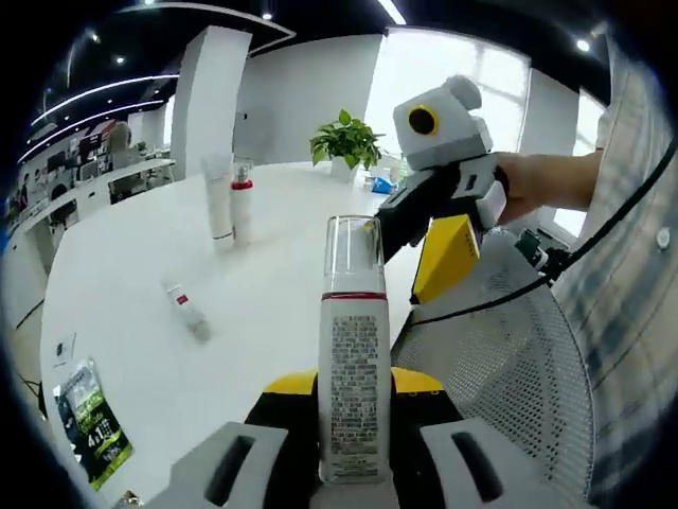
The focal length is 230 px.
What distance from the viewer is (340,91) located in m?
2.081

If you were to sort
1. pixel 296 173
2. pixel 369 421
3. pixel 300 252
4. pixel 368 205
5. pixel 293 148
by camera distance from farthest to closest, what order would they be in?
pixel 293 148, pixel 296 173, pixel 368 205, pixel 300 252, pixel 369 421

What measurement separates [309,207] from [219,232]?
0.348 m

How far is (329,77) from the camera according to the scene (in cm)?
202.4

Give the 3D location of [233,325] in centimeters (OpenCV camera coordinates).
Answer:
(-14.9, 7.4, 25.4)

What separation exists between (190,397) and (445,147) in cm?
33.2

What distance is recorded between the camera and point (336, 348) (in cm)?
8.0

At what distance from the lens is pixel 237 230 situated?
390 mm

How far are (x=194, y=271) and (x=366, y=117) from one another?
258.1 centimetres

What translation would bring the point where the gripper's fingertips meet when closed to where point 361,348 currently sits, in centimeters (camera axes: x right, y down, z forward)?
(0.7, -2.0, -4.5)

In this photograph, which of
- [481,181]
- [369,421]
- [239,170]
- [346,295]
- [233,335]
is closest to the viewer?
[369,421]

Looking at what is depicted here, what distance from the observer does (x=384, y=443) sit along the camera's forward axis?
0.204 ft

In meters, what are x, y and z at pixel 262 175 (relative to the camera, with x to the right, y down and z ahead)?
(-0.437, -0.463, 0.997)

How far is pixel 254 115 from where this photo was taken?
8.458 feet

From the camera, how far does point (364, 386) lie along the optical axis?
73 millimetres

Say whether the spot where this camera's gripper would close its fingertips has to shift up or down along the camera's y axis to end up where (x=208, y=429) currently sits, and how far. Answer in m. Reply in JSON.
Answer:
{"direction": "down", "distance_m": 0.103}

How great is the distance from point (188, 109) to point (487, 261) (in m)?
2.897

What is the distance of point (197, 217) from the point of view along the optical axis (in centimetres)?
49.6

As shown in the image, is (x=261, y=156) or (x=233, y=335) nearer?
(x=233, y=335)

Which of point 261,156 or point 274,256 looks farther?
point 261,156

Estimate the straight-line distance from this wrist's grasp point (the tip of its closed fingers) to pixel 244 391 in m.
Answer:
0.144

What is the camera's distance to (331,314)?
3.40 inches

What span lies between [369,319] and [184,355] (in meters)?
0.244

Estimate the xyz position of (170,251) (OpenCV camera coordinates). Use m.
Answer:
(-0.367, -0.033, 0.350)

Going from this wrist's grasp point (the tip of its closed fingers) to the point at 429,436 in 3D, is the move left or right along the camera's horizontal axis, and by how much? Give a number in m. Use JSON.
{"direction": "right", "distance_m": 0.027}

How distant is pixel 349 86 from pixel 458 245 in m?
2.874
